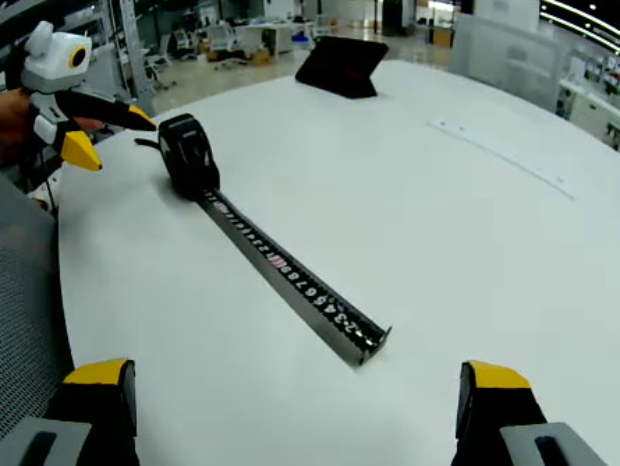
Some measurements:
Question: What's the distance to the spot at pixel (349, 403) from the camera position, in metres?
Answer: 0.159 metres or so.

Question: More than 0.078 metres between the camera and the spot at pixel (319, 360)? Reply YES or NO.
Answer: YES

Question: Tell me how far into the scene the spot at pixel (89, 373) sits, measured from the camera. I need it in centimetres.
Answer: About 7.9 centimetres from the camera.

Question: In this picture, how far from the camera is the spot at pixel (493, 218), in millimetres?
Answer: The depth is 276 millimetres.

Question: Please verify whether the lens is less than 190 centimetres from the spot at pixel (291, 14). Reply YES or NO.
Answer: NO

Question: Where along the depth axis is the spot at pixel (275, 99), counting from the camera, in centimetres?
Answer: That's 54.0 centimetres.

